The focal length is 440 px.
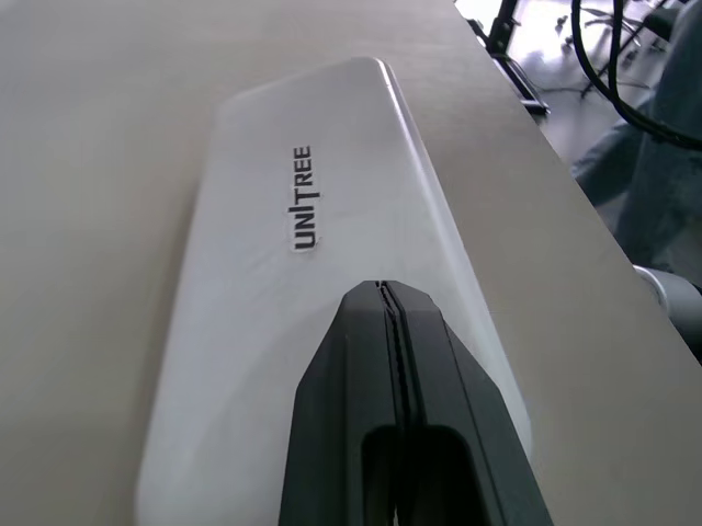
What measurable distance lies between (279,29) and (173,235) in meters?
0.24

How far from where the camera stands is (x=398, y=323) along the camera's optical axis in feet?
0.25

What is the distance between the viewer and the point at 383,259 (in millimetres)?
126

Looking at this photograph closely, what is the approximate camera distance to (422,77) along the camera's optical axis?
29.7 centimetres

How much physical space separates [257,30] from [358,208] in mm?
250

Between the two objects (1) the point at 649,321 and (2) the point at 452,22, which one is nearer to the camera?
(1) the point at 649,321

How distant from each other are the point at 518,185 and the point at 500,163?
0.062 feet

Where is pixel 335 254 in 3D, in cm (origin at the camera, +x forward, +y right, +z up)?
(13.1, -0.4, 0.3)

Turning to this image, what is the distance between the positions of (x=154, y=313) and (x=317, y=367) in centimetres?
9.2

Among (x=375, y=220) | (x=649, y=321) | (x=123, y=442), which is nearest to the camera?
(x=123, y=442)

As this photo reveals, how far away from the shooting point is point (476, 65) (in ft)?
1.05

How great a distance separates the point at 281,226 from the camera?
14.5 cm

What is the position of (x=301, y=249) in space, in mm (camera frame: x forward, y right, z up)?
(136, -15, 5)

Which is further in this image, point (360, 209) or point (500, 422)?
point (360, 209)

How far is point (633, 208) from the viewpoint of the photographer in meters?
0.97

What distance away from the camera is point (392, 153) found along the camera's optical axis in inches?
6.30

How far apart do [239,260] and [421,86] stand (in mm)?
208

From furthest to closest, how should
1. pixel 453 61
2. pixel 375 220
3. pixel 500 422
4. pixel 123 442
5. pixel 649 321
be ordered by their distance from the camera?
pixel 453 61 > pixel 649 321 > pixel 375 220 > pixel 123 442 > pixel 500 422

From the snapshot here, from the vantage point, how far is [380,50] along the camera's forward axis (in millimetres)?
321

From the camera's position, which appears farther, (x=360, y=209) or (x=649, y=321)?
(x=649, y=321)

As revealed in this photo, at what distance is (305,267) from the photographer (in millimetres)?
130

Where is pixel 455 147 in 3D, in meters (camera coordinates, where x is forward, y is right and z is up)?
(0.241, 0.060, 0.065)

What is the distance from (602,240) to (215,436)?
0.618ft
